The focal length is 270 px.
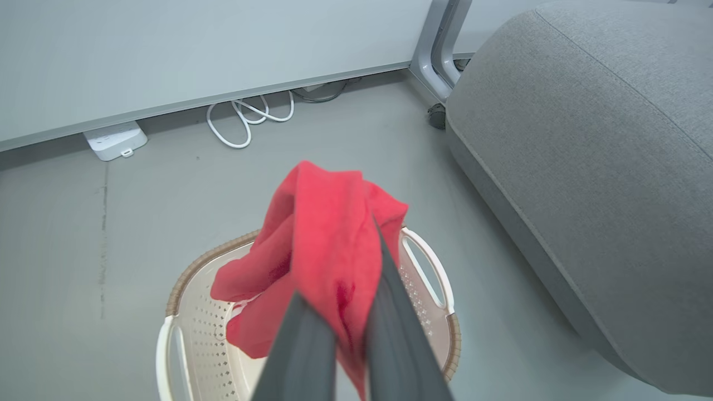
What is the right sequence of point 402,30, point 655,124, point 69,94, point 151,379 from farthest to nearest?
point 402,30
point 69,94
point 151,379
point 655,124

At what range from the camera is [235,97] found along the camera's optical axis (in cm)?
57.0

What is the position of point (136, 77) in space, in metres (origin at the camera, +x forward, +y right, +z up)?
(0.450, -0.374, 0.197)

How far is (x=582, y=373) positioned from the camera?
436 millimetres

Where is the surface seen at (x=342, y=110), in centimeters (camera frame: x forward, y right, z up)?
(69.1, -3.1, 20.9)

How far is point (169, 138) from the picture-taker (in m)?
0.571

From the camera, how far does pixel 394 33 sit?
61.3 cm

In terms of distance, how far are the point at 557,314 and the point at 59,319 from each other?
816 mm

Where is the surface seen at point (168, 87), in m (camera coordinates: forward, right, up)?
(0.488, -0.341, 0.193)

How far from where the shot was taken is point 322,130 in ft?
2.118

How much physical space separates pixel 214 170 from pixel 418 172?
43.3cm

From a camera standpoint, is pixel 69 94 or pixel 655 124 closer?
pixel 655 124

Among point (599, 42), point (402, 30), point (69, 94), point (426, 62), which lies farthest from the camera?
point (426, 62)

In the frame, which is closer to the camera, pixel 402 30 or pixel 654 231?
pixel 654 231

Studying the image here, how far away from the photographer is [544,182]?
38.9 centimetres

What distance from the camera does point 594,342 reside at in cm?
39.2

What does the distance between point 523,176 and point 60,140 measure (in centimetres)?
87.9

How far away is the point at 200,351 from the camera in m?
0.307

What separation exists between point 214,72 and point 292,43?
15.8cm

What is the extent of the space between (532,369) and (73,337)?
709mm

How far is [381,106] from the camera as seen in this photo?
72.2 cm

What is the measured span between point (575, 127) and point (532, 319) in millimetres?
344

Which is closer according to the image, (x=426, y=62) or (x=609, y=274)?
(x=609, y=274)
